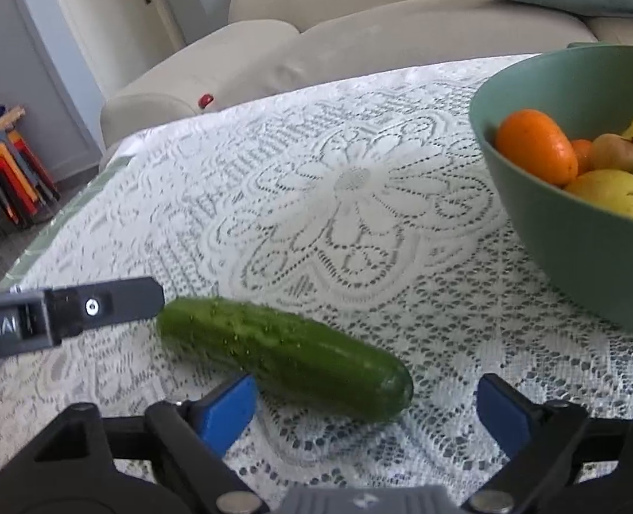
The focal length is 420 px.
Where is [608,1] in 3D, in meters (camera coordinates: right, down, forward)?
(0.452, -0.427, 0.483)

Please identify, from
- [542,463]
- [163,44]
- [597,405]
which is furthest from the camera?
[163,44]

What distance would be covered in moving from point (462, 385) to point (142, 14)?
311.2 centimetres

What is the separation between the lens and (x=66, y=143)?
222.7 centimetres

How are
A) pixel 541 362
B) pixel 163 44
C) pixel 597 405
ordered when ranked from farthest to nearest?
pixel 163 44 > pixel 541 362 > pixel 597 405

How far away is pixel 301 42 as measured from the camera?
2.889ft

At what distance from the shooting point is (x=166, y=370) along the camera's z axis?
9.66 inches

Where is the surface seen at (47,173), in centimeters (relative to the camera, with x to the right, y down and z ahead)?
(-181.5, -56.9, 244.0)

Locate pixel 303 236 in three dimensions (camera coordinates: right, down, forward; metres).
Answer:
(-0.009, -0.014, 0.297)

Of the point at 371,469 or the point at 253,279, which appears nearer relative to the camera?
the point at 371,469

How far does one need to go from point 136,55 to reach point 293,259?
9.128ft

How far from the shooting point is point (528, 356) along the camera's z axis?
0.17 m

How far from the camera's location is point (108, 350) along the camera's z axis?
0.28 metres

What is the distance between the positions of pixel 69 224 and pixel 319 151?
0.39 m

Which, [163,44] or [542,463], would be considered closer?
[542,463]

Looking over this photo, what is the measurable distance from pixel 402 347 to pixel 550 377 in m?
0.07

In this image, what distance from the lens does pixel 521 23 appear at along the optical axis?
1.821 feet

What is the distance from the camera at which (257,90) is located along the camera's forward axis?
712 mm

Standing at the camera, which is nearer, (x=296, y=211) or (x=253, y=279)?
(x=253, y=279)

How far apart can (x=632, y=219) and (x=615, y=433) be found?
0.202ft

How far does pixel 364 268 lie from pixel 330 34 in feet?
2.49

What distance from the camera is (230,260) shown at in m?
0.31

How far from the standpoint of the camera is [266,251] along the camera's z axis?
302 mm
